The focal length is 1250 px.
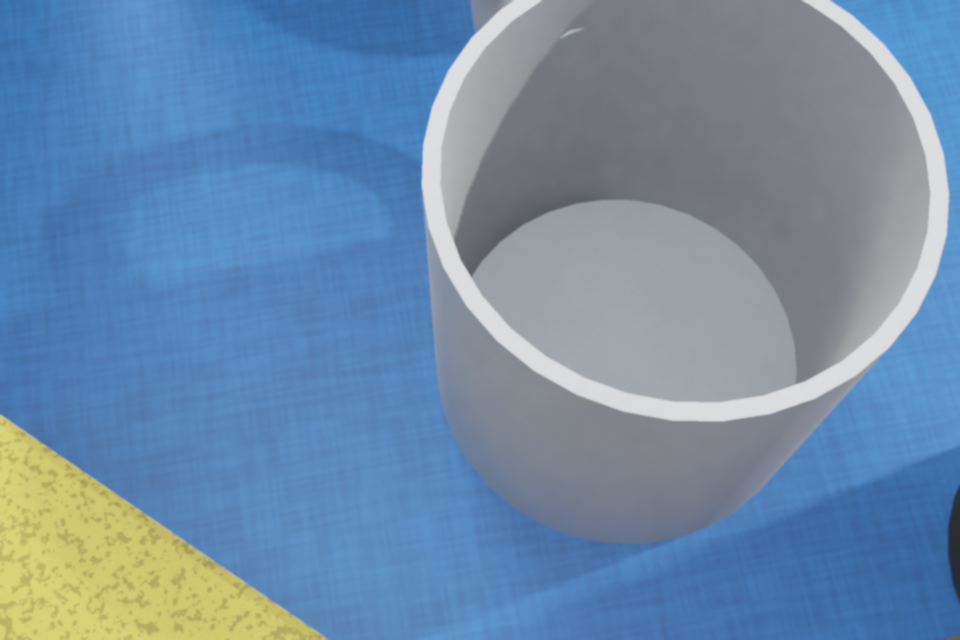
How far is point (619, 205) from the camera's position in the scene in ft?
1.01

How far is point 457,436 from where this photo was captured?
0.933ft

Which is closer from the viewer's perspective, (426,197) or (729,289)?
(426,197)

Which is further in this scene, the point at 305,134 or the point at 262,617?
the point at 305,134

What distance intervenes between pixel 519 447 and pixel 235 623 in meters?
0.06

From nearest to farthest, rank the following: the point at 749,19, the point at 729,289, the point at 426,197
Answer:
the point at 426,197
the point at 749,19
the point at 729,289

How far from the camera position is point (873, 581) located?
0.914 ft

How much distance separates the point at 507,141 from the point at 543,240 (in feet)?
0.16

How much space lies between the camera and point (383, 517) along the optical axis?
283 mm

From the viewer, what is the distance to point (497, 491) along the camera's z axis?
0.28m

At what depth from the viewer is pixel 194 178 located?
1.031 feet

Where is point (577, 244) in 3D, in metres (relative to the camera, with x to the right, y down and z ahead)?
(0.024, -0.018, 0.304)

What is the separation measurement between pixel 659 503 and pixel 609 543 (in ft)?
0.13

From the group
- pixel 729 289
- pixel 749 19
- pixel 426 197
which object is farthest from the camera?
pixel 729 289

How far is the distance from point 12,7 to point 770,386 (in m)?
0.22

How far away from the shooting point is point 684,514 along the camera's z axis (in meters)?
0.26

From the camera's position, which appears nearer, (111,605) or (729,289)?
(111,605)

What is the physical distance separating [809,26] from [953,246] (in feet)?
0.35

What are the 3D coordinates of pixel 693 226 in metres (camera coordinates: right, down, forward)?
(0.052, -0.023, 0.306)

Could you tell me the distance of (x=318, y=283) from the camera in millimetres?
304

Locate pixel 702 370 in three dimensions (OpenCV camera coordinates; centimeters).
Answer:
(5.2, 1.2, 29.2)

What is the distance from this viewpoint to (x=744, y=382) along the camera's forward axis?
0.29 metres

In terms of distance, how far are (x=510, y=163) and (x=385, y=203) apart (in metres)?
0.05
